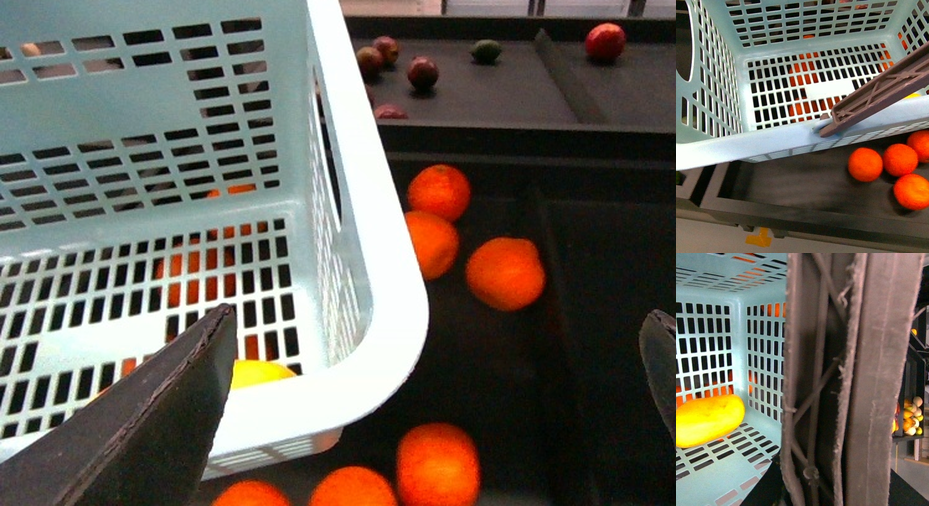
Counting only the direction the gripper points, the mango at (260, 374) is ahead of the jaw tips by 129 millimetres.
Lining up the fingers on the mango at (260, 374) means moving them 90 millimetres left and 158 millimetres down.
